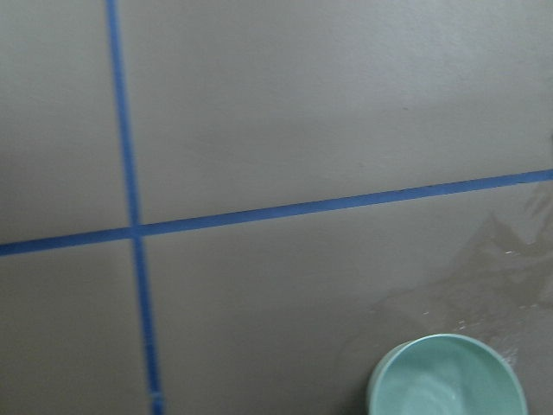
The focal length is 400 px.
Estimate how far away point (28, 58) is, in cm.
32.6
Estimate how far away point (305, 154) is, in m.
0.343
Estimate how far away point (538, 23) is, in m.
0.391
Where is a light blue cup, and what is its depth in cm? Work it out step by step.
Pixel: (438, 373)
Endpoints: (372, 374), (514, 374)
Size in pixels = 514 - 372 = 142 px
Real size: about 12.1 cm
Distance from the camera = focal length * real size / size in pixels = 400 * 12.1 / 142 = 34.1 cm
